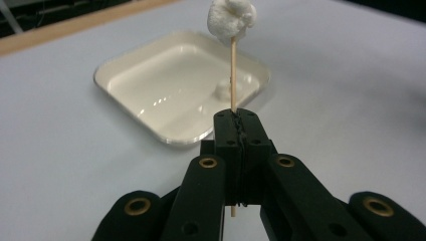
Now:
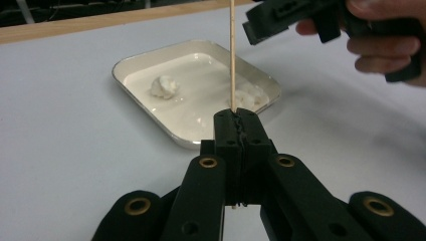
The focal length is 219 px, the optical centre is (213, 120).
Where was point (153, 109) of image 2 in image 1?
[140, 112]
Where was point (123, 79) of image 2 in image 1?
[106, 84]
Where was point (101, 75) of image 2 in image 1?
[85, 82]
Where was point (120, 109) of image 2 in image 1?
[106, 116]
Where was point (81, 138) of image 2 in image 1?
[69, 150]
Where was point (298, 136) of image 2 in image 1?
[291, 120]
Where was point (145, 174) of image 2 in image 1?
[135, 180]
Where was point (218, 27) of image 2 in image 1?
[201, 14]
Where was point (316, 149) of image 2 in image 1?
[311, 131]
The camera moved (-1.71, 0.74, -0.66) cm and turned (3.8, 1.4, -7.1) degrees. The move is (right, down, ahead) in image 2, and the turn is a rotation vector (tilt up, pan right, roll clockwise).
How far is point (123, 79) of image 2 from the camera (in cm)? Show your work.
In image 1: (106, 84)
Lens distortion: small
Without the rotation = (106, 84) rotated by (-3.8, -1.4, 7.1) degrees = (105, 85)
Disparity in x = 105 - 123 = -18 px
Pixels from centre = 105 - 213 = -108 px
Depth = (focal length × move right - pixels from centre × move ahead) / disparity = (219 × (-1.71) - (-108) × (-0.66)) / (-18) = (-374.49 - 71.28) / (-18) = -445.77 / (-18) = 24.8 cm
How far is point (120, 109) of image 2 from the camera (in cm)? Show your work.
In image 1: (106, 116)
Lens distortion: small
Without the rotation = (106, 116) rotated by (-3.8, -1.4, 7.1) degrees = (100, 117)
Disparity in x = 100 - 120 = -20 px
Pixels from centre = 100 - 213 = -113 px
Depth = (focal length × move right - pixels from centre × move ahead) / disparity = (219 × (-1.71) - (-113) × (-0.66)) / (-20) = (-374.49 - 74.58) / (-20) = -449.07 / (-20) = 22.5 cm
